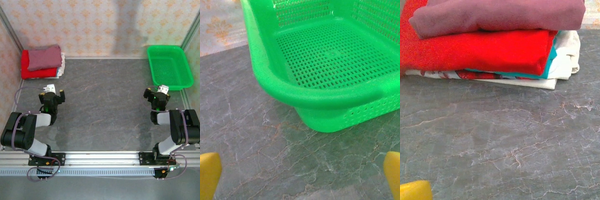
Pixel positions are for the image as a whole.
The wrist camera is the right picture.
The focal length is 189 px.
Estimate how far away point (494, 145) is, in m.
0.207
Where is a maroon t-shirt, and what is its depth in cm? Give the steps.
Location: (499, 17)
Opposite edges: (409, 20), (585, 10)
Apparent span = sqrt((585 - 409)^2 + (20 - 10)^2) = 176 px
Actual span: about 22.9 cm
Depth = focal length * actual span / apparent span = 189 * 22.9 / 176 = 24.6 cm
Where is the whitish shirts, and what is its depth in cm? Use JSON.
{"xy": [567, 53], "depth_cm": 28.1}
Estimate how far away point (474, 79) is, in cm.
27.9
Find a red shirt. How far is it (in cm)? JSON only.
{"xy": [471, 50], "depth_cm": 23.9}
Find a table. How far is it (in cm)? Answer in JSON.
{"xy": [528, 153], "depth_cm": 19.7}
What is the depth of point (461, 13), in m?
0.236
